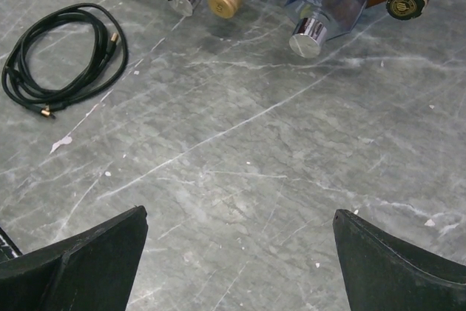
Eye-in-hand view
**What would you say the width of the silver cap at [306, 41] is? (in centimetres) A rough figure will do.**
Somewhere near 3cm.

